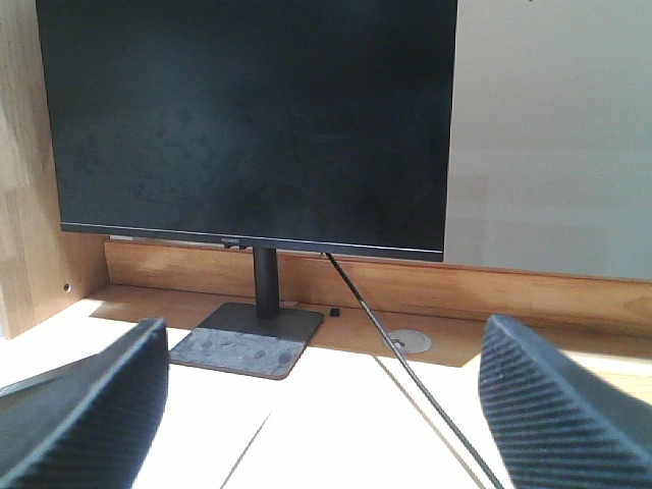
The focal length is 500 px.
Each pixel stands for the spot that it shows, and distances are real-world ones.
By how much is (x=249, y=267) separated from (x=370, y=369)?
302mm

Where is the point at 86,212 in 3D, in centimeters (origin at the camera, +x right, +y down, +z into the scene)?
(-33.4, -2.3, 70.6)

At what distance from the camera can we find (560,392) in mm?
88

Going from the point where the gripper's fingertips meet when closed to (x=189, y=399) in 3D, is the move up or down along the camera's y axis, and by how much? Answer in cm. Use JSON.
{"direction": "down", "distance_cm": 16.7}

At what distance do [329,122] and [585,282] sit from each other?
427mm

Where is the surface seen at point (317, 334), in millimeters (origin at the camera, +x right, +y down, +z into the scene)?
(-13, 154, 734)

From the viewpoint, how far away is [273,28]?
0.566m

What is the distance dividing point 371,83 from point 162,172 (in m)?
0.294

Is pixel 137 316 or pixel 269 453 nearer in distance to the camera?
pixel 269 453

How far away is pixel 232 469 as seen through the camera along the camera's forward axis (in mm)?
481

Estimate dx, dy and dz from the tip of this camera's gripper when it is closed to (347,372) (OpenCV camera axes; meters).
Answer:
(0.027, 0.152, 0.519)

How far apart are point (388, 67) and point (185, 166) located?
0.281m

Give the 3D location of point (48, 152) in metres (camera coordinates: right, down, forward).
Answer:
(-0.427, -0.118, 0.782)

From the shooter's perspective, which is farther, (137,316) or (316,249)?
(137,316)

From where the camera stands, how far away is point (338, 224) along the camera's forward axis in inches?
23.61

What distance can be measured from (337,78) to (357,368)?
0.357 m

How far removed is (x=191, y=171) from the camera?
0.642 m

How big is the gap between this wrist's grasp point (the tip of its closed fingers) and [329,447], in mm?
432

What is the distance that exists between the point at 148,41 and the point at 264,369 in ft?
1.402

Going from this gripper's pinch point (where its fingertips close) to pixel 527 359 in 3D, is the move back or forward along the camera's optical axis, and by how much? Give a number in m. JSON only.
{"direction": "back", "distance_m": 0.021}

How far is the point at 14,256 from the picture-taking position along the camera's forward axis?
0.740 metres

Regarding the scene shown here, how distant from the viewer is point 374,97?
552 millimetres

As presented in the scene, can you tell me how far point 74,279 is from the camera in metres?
0.862

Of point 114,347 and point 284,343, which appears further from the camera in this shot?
point 284,343

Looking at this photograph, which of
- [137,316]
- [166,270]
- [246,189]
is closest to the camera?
[246,189]

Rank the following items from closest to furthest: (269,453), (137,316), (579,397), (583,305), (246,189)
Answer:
1. (579,397)
2. (269,453)
3. (246,189)
4. (583,305)
5. (137,316)

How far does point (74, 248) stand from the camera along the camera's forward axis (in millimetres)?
855
